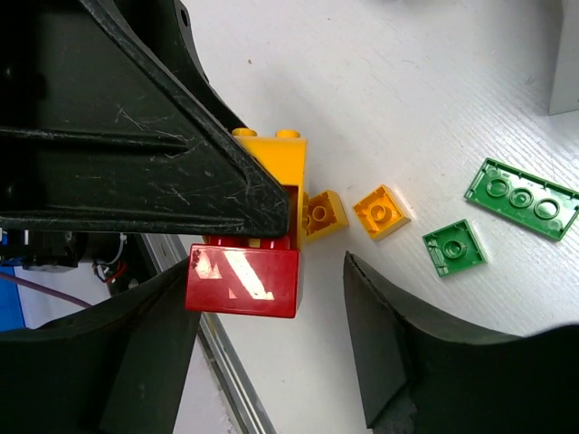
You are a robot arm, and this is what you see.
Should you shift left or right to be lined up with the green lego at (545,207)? right
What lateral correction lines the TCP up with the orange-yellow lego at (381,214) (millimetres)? right: 80 millimetres
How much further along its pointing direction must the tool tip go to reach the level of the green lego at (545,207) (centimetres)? 7.2 centimetres
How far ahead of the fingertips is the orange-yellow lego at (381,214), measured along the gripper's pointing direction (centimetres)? 10.5 centimetres
